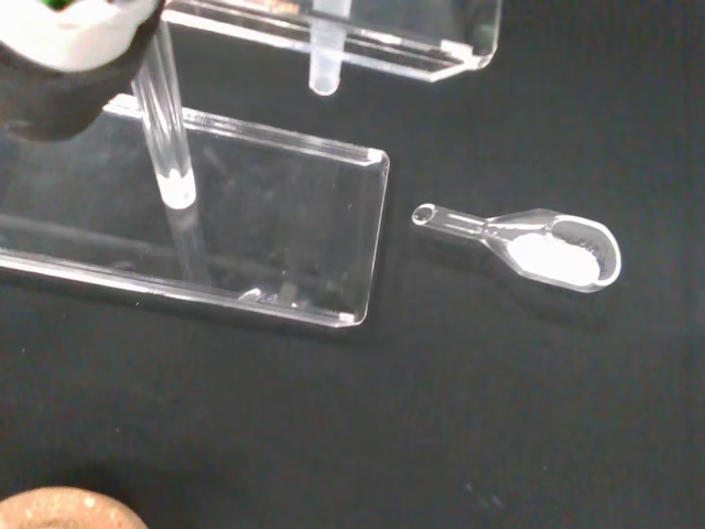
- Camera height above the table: 309 mm
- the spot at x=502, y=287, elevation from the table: 0 mm
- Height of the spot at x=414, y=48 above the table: 181 mm
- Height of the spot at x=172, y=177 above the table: 33 mm
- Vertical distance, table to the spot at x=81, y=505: 25 mm
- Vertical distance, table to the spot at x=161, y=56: 115 mm
